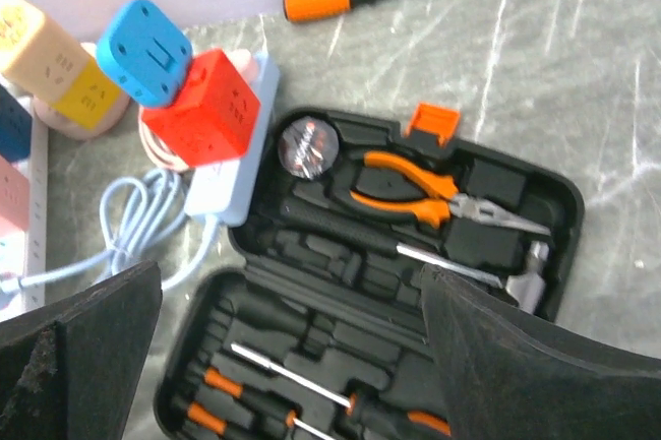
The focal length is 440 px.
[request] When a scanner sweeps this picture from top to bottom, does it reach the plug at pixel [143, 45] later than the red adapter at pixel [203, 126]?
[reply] No.
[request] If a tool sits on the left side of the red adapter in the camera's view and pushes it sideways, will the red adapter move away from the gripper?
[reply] No.
